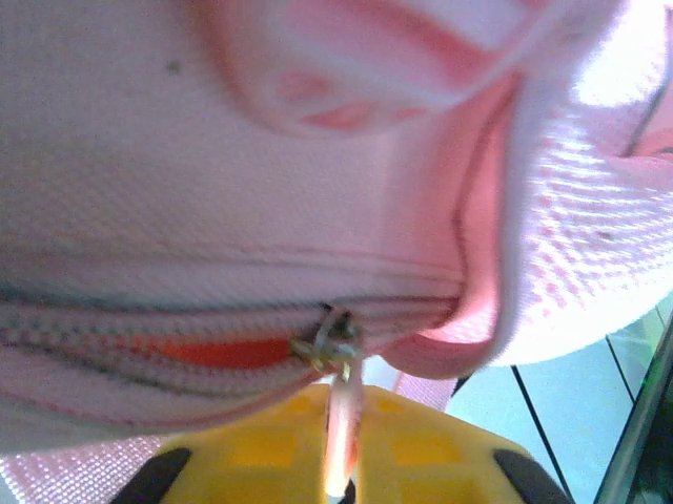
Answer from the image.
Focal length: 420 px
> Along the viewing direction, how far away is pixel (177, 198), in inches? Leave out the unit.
2.6
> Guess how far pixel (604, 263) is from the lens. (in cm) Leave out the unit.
8.9
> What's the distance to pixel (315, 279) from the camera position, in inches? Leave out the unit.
3.2
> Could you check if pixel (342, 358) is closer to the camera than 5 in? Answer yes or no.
Yes.
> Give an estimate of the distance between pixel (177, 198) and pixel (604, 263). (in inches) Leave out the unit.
3.4
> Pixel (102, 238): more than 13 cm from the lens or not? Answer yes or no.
No.
